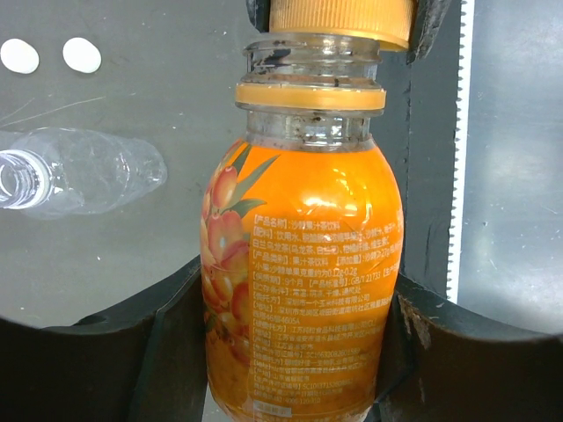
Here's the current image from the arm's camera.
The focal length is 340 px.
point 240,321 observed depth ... 89 mm
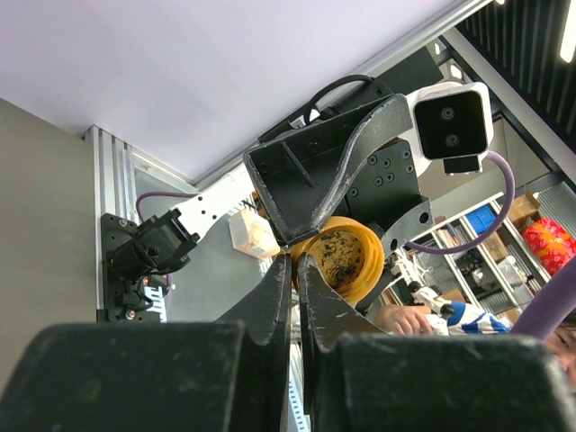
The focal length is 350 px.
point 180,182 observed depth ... 882 mm
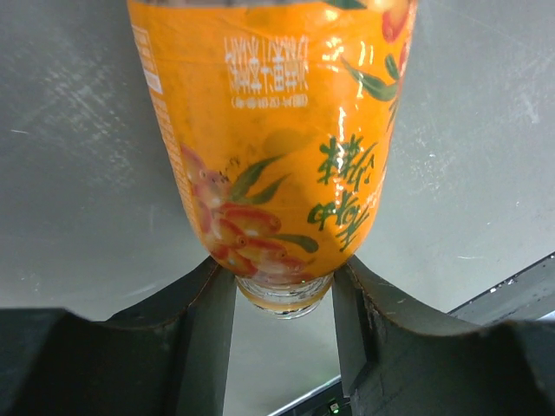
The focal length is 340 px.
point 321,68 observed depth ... 61 mm
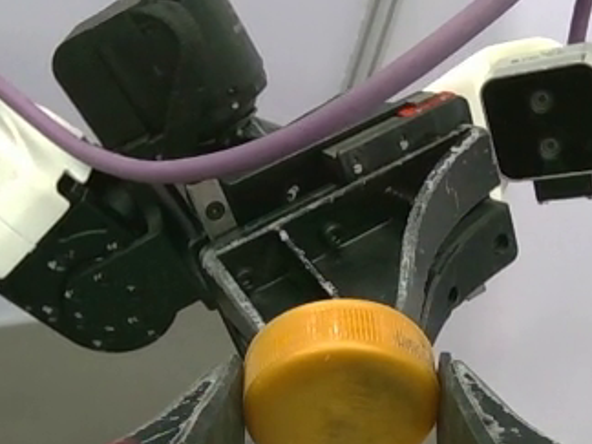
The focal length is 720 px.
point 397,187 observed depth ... 226 mm
